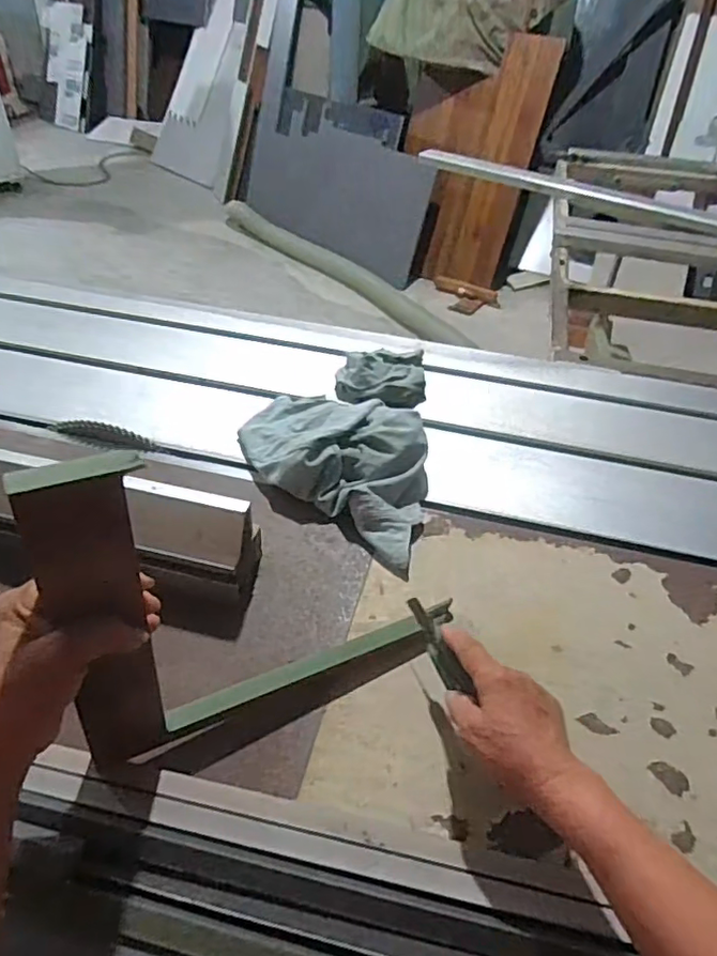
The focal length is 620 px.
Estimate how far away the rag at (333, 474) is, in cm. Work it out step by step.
Endpoints: (408, 352), (407, 580)
Physical size ≈ 28.5 cm
Apparent size = √((408 - 407)² + (580 - 352)²) = 228 px
Depth = focal length × physical size / apparent size = 620 × 28.5 / 228 = 77.5 cm
